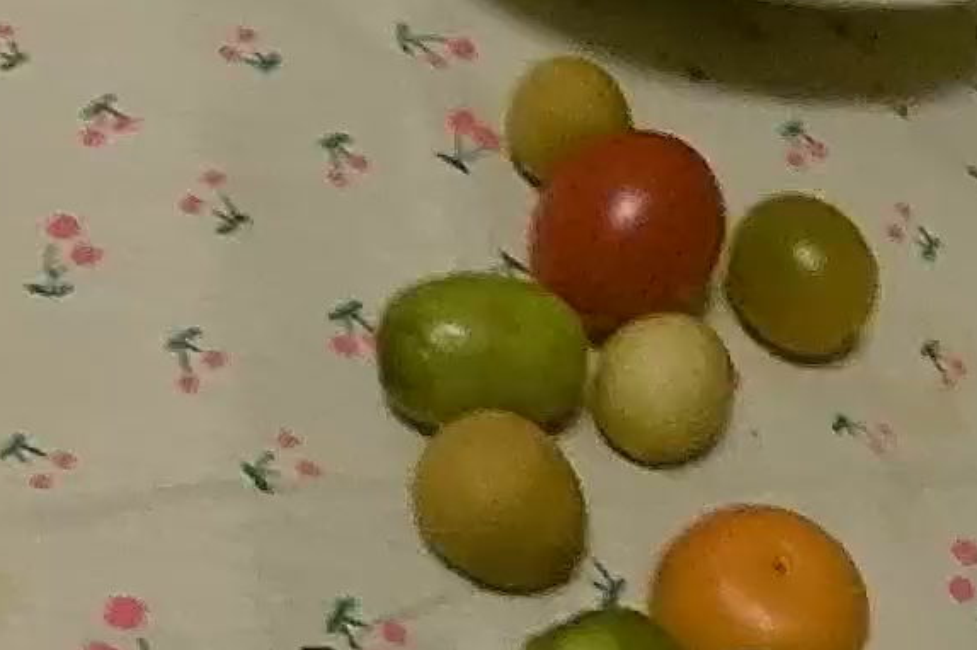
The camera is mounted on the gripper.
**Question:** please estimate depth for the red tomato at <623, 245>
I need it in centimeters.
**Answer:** 22.6 centimeters

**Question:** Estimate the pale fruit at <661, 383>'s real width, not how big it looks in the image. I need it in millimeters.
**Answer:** 26 millimeters

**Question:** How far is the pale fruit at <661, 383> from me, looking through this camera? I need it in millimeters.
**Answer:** 219 millimeters

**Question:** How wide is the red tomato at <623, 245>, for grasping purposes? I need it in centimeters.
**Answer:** 3.8 centimeters

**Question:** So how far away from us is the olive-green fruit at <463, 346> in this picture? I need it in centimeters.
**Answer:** 20.7 centimeters

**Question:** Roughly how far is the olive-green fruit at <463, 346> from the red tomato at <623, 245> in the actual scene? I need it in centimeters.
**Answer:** 3.8 centimeters

